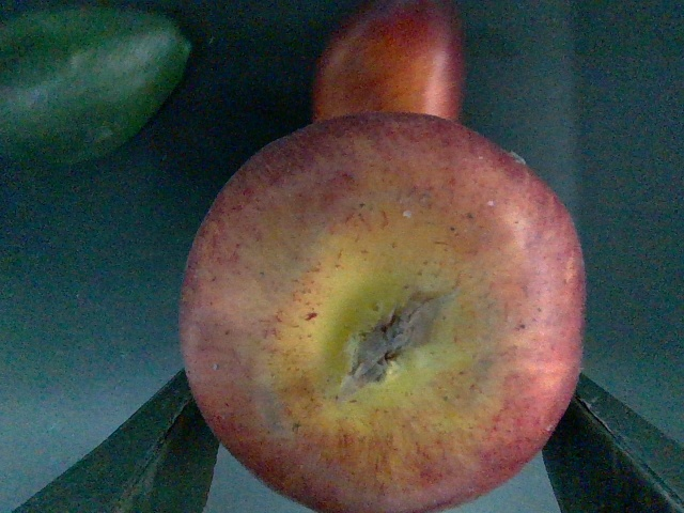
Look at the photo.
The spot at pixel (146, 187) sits eight inches from the camera.
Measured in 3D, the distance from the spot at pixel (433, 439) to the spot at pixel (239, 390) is one inch.
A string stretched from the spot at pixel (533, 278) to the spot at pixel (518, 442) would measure one inch.
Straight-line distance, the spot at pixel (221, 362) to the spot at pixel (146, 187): seven inches.
